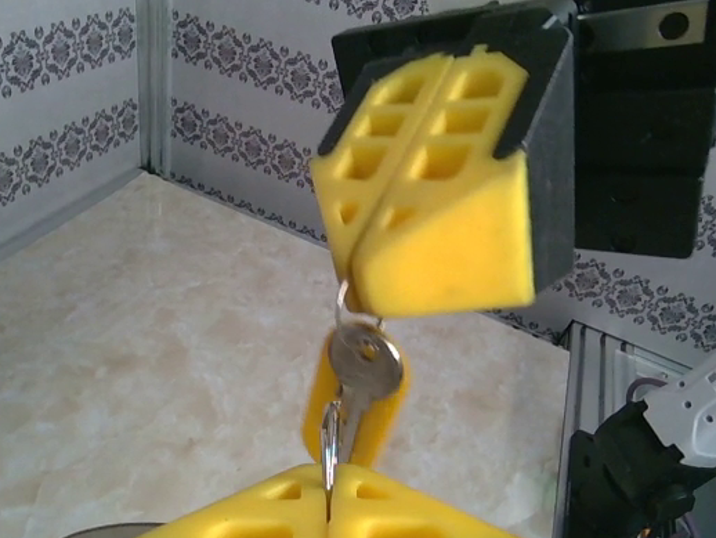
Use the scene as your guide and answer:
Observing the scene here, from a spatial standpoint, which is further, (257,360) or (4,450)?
(257,360)

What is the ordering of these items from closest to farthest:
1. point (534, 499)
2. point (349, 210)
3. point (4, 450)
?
point (349, 210)
point (4, 450)
point (534, 499)

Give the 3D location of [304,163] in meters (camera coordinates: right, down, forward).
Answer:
(-0.083, -0.162, 0.847)

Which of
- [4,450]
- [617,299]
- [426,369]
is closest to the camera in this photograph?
[4,450]

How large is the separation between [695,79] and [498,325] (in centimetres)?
65.9

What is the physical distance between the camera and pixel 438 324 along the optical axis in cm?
74.9

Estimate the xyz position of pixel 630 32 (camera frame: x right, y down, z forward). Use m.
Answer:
(0.067, -0.058, 0.140)

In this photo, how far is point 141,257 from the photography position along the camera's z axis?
714 millimetres

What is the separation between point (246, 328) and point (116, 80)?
0.437 m

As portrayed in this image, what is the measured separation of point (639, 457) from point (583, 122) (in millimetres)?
427

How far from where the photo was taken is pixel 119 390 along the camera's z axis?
0.548m

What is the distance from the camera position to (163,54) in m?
0.824

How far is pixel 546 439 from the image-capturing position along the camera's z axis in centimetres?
63.3

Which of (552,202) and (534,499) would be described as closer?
(552,202)

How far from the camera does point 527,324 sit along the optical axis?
84.8 cm

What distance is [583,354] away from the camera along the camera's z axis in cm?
76.7

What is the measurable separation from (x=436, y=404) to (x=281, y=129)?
1.538ft

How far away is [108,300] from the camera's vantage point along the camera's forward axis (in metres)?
0.641

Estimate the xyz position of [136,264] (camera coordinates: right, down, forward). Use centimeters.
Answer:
(-29.3, -0.6, 70.2)

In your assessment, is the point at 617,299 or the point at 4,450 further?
the point at 617,299

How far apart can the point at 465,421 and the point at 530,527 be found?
5.15 inches

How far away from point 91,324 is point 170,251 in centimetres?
16.6

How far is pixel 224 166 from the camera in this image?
35.60 inches
